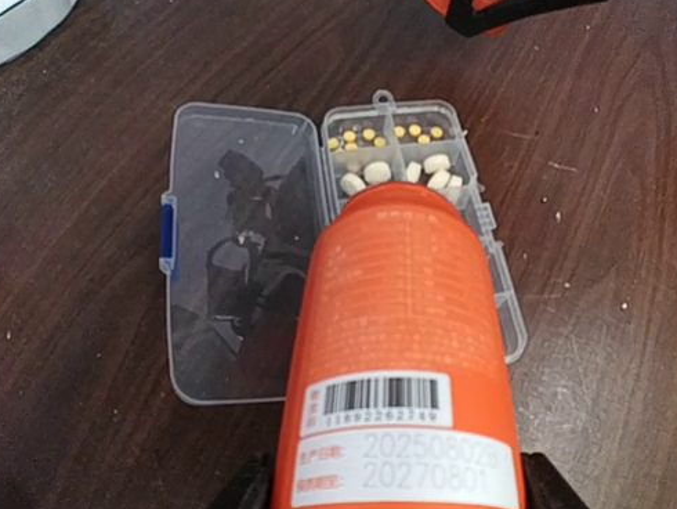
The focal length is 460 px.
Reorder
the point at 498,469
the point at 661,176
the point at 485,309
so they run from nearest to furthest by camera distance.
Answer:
the point at 498,469 → the point at 485,309 → the point at 661,176

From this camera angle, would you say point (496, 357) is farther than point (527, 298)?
No

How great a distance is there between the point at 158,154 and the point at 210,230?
3.04 inches

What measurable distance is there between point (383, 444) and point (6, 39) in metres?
0.339

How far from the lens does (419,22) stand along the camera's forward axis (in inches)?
10.53

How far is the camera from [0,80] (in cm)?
25.5

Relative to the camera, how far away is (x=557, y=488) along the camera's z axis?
0.237 ft

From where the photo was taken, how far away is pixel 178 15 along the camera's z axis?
0.273m

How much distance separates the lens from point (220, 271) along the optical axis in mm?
173

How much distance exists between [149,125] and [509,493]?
9.33 inches

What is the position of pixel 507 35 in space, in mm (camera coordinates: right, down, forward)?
(108, -143, 265)

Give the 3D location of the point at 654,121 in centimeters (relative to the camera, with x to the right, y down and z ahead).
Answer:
(19.9, -8.5, 23.9)

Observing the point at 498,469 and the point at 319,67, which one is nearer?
the point at 498,469

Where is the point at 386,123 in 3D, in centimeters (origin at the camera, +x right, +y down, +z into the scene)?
(2.2, -6.2, 21.5)

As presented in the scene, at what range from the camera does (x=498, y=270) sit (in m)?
0.182

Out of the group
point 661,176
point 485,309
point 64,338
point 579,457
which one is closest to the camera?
point 485,309

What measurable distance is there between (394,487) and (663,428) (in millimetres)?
174

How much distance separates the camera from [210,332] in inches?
6.31

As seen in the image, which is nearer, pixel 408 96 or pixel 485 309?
pixel 485 309

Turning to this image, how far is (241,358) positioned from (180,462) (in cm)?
5.1

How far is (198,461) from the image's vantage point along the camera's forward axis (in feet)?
0.542

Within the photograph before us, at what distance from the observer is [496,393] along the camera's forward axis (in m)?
0.083

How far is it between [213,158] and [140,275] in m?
0.062
